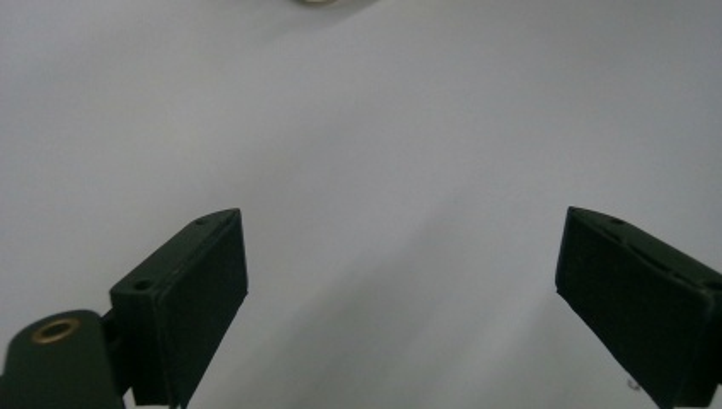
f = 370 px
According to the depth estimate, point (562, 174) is 172 millimeters from the camera.
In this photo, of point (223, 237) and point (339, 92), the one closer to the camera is point (223, 237).
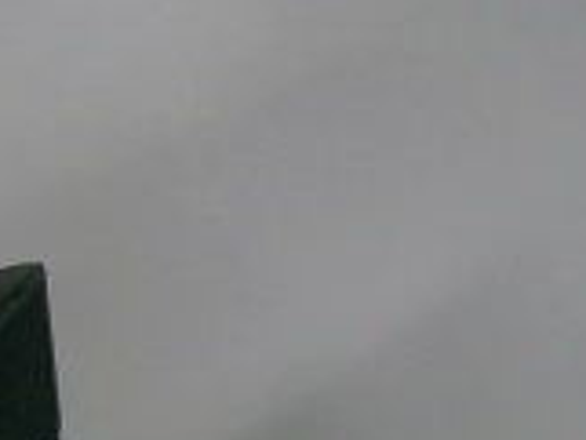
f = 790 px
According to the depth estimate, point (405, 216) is 176 millimeters from the camera.
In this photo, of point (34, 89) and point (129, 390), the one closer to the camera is point (129, 390).
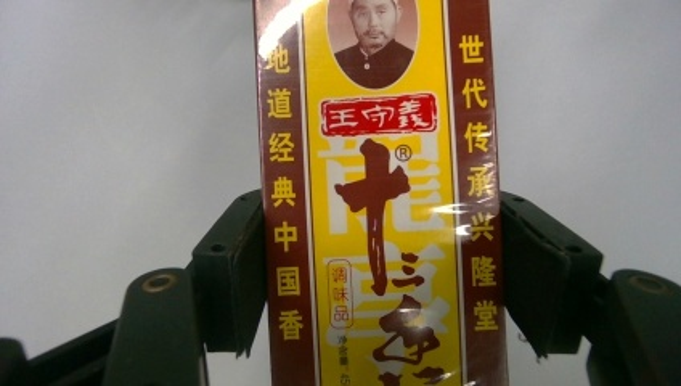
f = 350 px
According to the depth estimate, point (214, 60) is 185 millimeters from the camera.
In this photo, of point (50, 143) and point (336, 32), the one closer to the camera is point (336, 32).
